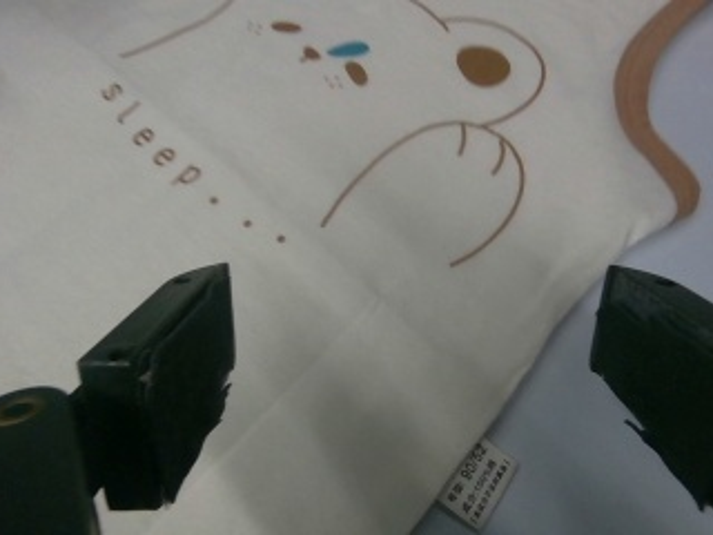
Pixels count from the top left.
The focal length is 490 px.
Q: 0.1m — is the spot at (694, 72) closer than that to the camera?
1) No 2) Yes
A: 1
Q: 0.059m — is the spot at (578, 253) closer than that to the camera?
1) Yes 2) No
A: 2
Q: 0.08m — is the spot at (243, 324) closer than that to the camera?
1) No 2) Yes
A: 1
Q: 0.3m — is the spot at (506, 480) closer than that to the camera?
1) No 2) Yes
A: 2
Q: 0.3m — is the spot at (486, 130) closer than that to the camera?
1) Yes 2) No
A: 1
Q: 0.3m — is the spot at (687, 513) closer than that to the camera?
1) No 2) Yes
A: 2
